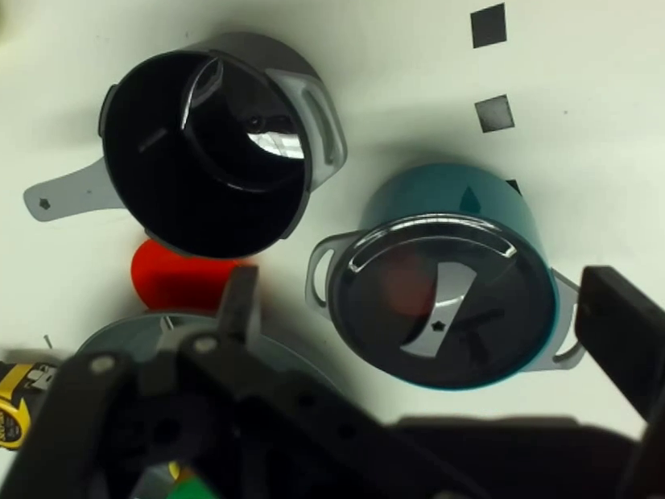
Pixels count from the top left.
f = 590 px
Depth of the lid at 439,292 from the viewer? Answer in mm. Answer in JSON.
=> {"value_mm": 288}
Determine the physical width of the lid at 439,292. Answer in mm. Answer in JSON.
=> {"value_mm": 113}
